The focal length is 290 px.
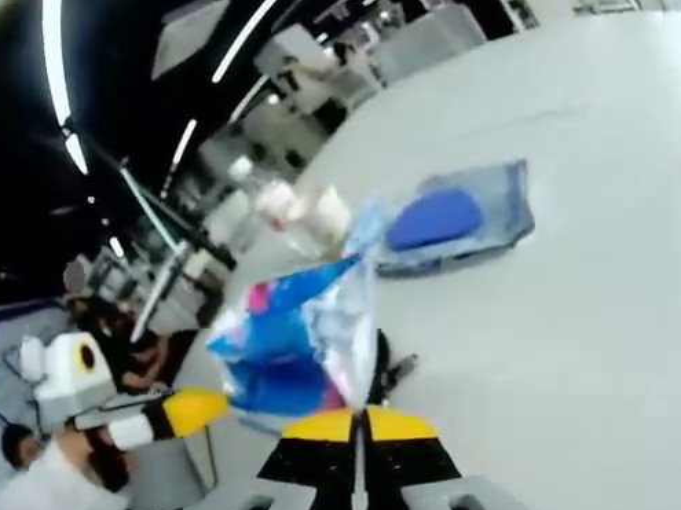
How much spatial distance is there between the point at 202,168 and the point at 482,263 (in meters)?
5.085

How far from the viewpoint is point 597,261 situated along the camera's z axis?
0.143m

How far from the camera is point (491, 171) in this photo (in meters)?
0.266

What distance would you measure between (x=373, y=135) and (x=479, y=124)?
0.327m

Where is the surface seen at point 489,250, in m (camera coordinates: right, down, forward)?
(0.123, -0.005, 0.221)

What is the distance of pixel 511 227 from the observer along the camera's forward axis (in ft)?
0.668

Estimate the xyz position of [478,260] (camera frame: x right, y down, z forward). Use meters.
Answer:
(0.114, 0.003, 0.224)

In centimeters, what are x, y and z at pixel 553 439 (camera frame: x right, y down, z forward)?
(11.6, 9.8, 10.2)

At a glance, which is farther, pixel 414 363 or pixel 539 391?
pixel 414 363

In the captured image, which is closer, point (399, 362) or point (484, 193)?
point (399, 362)

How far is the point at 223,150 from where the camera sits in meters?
4.451

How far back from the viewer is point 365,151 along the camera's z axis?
23.72 inches

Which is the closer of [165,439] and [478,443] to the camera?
[478,443]

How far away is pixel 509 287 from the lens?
0.187 metres

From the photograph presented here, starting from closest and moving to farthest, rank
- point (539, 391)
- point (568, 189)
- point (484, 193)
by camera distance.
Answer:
point (539, 391) → point (568, 189) → point (484, 193)

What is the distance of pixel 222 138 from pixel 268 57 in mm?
1567

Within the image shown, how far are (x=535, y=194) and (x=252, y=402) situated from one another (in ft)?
0.940

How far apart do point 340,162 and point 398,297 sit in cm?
48.2

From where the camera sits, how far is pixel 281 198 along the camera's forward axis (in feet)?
1.250

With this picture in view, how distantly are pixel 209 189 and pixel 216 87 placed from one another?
5.807 ft

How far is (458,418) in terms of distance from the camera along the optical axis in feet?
0.499

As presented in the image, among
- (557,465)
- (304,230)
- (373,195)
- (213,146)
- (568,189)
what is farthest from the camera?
(213,146)

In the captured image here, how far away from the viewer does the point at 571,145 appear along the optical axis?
0.709 ft
